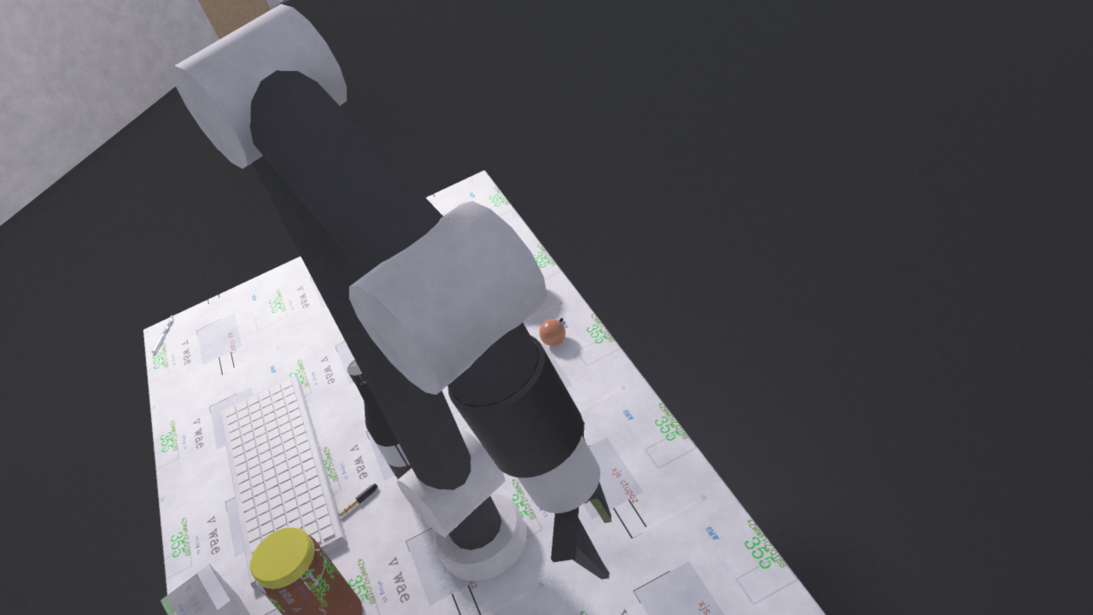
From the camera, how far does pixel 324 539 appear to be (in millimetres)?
1210

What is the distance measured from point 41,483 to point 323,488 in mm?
2042

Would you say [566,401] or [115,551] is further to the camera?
[115,551]

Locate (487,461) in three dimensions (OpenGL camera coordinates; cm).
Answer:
(-6.7, -17.5, -105.3)

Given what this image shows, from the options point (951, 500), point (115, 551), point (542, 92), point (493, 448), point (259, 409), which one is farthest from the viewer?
point (542, 92)

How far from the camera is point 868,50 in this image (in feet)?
11.21

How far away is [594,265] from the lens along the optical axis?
2.93 meters

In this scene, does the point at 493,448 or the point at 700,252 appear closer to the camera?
the point at 493,448

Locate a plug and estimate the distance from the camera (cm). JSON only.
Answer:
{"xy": [359, 498], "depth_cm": 125.4}

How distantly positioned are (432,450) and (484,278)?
46.2 centimetres

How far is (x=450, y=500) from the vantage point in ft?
3.38

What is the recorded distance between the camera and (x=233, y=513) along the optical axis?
4.292ft

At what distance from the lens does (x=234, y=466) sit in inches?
53.43

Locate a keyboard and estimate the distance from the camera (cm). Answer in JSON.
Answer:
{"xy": [278, 469], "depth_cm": 132.5}

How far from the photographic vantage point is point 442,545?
3.701 ft

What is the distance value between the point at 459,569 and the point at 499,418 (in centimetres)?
55.0

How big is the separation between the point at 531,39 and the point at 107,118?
2192 mm

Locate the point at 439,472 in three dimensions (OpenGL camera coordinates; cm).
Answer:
(-11.6, -17.9, -100.7)

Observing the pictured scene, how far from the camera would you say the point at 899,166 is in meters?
2.89
